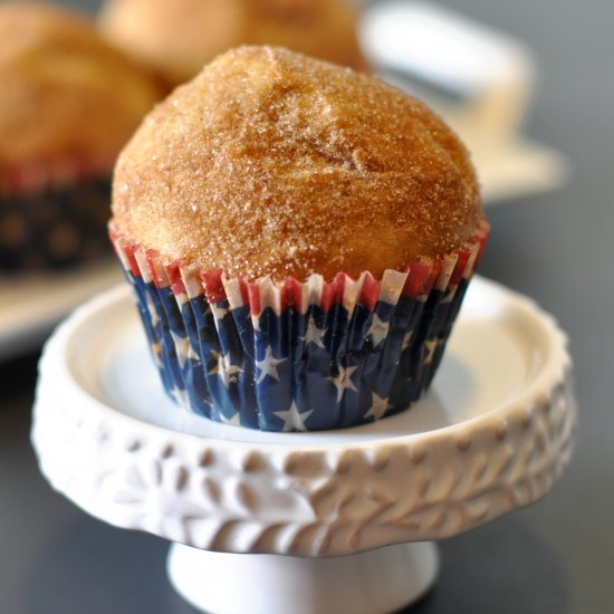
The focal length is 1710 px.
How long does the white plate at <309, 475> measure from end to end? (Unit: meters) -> 0.100 meters
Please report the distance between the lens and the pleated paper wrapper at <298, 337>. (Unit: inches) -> 12.8 inches
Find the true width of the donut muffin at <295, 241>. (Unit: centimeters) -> 7.4 centimeters
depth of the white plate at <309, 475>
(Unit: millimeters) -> 310 millimeters
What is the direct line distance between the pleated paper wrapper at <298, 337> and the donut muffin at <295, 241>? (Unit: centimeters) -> 1.9 centimeters
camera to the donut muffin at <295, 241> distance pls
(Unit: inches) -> 12.5 inches
